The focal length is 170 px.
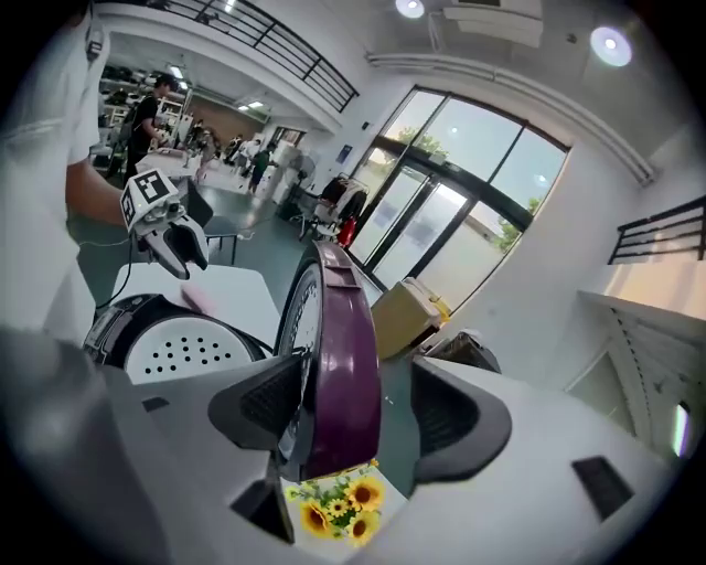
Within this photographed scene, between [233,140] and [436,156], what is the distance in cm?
571.2

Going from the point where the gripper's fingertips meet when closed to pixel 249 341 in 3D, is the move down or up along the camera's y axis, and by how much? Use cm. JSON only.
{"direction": "down", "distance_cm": 8.8}

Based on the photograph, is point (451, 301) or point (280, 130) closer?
point (451, 301)

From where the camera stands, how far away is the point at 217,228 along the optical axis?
127.9cm

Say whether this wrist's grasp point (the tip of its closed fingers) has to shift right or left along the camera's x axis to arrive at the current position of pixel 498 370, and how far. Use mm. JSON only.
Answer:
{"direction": "right", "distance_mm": 1528}

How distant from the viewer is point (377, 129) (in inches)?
119.35

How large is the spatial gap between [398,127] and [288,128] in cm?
441.2

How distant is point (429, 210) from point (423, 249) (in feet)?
2.402

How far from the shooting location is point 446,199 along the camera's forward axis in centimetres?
254.2

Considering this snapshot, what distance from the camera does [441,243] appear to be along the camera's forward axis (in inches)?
103.58

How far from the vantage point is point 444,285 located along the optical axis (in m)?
2.632

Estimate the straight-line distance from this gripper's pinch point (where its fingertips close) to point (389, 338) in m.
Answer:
1.868

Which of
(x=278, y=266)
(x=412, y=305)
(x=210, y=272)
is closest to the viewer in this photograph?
(x=210, y=272)

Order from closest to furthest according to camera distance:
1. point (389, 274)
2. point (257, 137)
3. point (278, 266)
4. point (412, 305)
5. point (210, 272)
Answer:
point (210, 272) < point (412, 305) < point (278, 266) < point (389, 274) < point (257, 137)

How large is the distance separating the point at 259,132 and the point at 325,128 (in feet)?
9.668

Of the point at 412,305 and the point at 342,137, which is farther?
the point at 342,137

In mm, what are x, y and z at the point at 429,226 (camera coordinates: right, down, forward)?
(1336, -907, 2744)

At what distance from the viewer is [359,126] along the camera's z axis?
3083mm

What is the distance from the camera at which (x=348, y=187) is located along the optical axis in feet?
10.117

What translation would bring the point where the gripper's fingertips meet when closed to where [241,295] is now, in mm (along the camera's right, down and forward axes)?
(-449, 16, 494)

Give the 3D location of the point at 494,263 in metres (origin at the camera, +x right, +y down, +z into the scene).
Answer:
(2.195, -0.232, 2.157)

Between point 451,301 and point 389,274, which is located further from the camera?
point 389,274

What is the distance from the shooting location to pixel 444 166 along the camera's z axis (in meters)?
2.450

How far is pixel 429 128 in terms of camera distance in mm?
2546

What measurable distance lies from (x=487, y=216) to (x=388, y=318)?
2.283 meters

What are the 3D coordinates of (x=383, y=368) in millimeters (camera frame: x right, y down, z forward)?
(340, 1043, 1787)

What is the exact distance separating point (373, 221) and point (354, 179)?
119.9 centimetres
